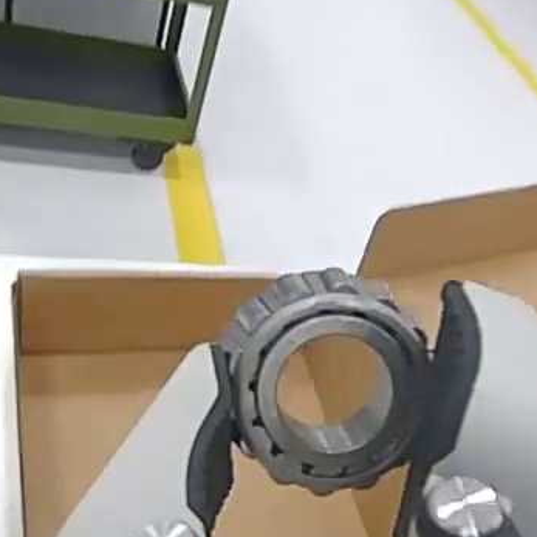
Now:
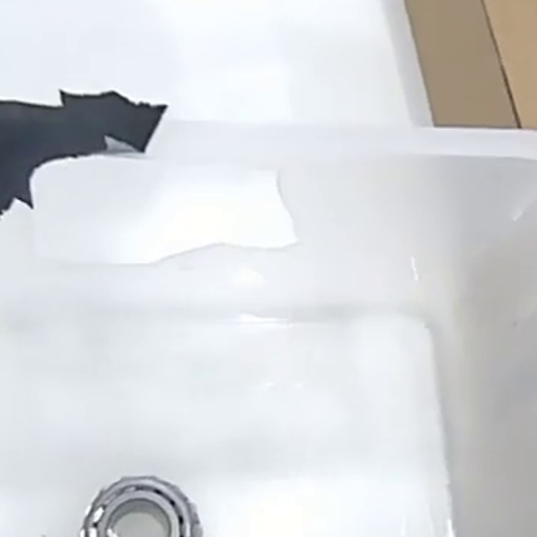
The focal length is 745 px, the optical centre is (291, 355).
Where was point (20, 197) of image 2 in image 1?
out of view
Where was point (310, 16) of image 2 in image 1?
out of view
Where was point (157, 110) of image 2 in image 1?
out of view
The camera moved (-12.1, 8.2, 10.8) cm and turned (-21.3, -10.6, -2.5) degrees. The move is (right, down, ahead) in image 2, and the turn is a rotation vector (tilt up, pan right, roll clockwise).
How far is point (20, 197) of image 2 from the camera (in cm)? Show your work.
Same point in image 1: out of view, so can't triangulate
Depth ≈ 19.7 cm
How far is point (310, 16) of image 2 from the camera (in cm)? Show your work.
Same point in image 1: out of view, so can't triangulate
Depth ≈ 32.3 cm
